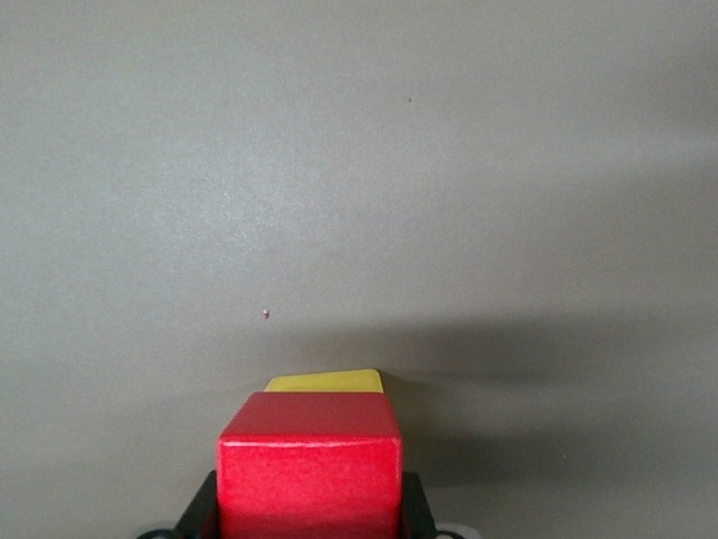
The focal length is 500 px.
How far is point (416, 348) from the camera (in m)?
0.228
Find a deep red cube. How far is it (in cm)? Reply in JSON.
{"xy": [309, 478], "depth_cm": 13.6}
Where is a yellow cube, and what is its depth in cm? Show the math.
Position in the image: (325, 381)
Edges: (271, 380), (381, 380)
Span in pixels = 381 − 271 = 110 px
Physical span ≈ 5.0 cm
Depth = focal length × physical span / span in pixels = 500 × 5.0 / 110 = 22.7 cm
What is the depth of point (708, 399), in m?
0.230
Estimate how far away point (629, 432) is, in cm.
23.2
